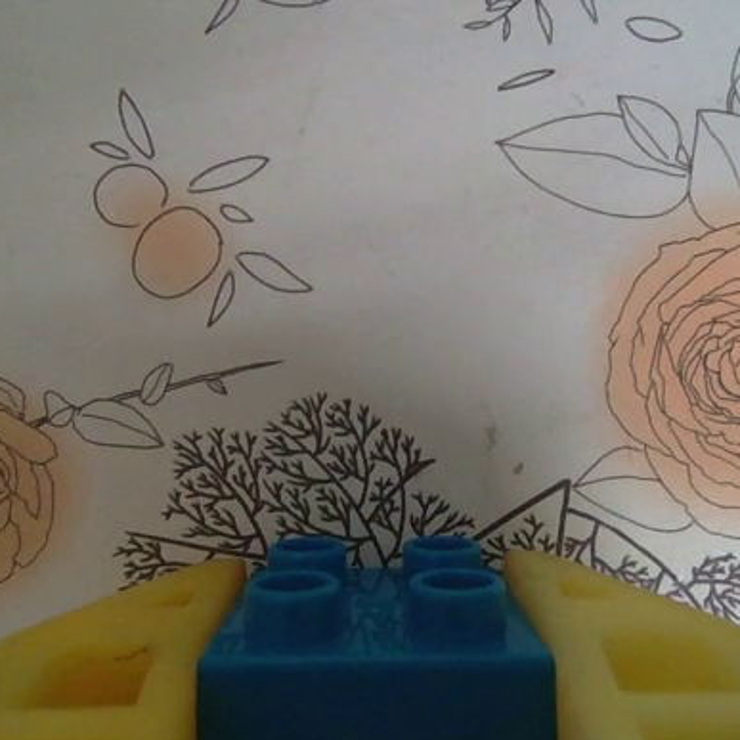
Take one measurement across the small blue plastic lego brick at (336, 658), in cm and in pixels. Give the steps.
True size ~ 3.2 cm
Edge pixels: (203, 658), (551, 658)
Apparent size = 551 - 203 = 348 px
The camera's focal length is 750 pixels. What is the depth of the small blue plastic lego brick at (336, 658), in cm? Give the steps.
Distance from the camera = focal length * true size / apparent size = 750 * 3.2 / 348 = 6.9 cm
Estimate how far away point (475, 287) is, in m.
0.099
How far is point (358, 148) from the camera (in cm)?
10.0
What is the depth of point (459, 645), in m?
0.069
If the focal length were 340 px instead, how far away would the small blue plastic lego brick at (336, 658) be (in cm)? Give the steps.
Distance from the camera = focal length * true size / apparent size = 340 * 3.2 / 348 = 3.1 cm
